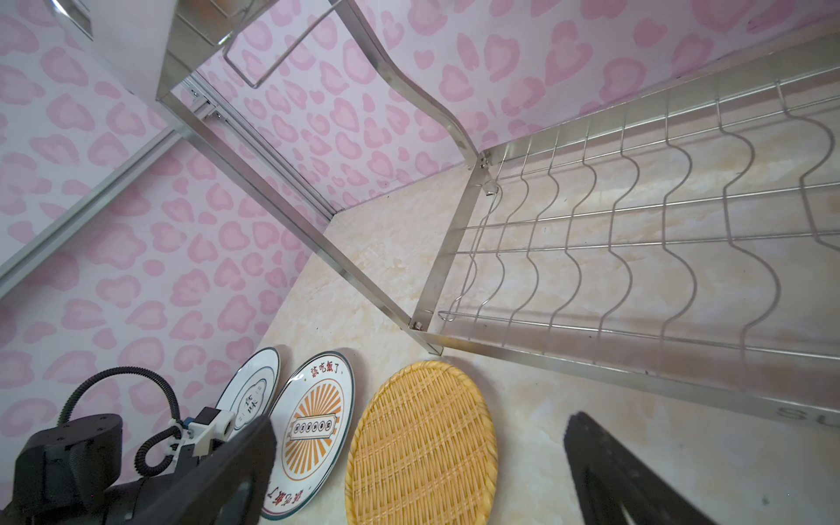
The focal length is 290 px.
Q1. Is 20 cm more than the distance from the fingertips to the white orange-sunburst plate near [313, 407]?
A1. Nope.

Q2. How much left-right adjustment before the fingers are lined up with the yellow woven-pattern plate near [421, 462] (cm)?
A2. right 0.4

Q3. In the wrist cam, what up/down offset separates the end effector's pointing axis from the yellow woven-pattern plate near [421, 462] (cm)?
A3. down 21.3

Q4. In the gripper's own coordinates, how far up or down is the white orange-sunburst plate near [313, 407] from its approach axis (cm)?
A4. down 29.8

